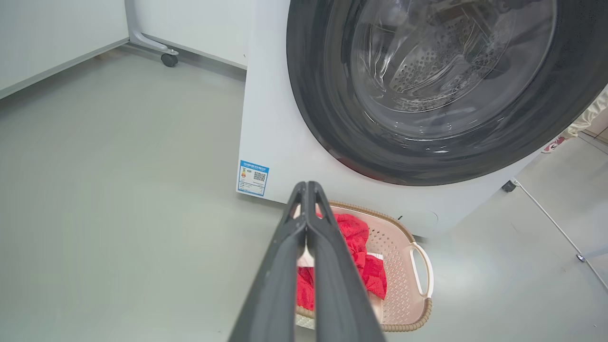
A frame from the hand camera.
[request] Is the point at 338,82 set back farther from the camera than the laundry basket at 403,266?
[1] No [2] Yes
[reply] 1
